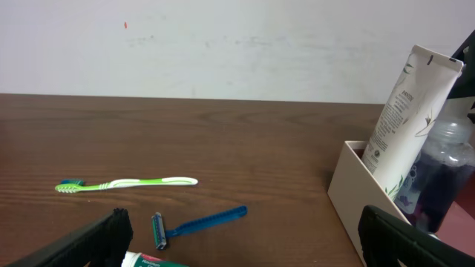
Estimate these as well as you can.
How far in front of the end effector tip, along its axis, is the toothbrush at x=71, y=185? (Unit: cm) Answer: 19.3 cm
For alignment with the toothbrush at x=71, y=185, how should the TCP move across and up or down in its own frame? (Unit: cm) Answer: left: 23.2 cm, then down: 13.7 cm
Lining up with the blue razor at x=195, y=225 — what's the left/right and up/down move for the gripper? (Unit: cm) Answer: left: 5.2 cm, then down: 15.4 cm
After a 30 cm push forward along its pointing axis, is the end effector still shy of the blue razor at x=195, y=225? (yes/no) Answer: no
